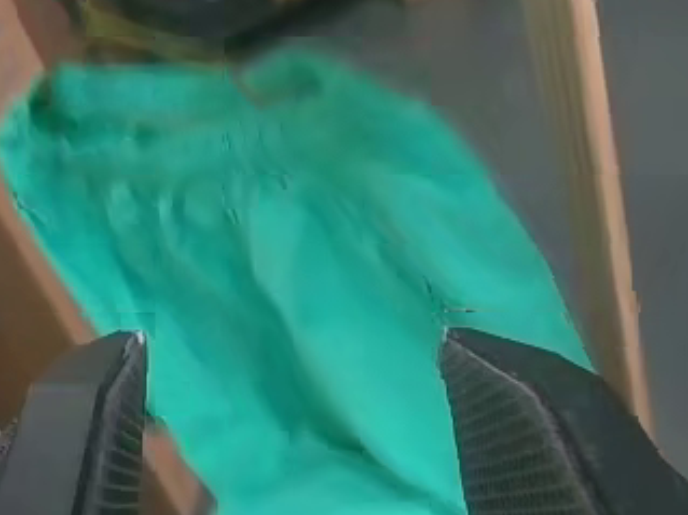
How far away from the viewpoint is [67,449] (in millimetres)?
73

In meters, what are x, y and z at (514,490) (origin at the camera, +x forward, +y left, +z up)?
(0.086, -0.016, -0.023)

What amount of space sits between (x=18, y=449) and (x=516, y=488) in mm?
47

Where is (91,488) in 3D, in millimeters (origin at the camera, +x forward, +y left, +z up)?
(70, 22, -20)

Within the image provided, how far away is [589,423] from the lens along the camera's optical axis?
0.08 metres

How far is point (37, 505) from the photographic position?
2.65 inches

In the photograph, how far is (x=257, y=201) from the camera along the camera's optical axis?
0.35 metres

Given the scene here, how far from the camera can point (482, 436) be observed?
95 mm

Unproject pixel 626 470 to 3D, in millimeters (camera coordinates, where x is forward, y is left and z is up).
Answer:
(74, -23, -18)

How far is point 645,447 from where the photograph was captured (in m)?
0.08

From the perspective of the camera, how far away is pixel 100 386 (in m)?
0.08

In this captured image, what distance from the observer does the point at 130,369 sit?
0.09m

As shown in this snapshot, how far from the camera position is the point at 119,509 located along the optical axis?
77mm
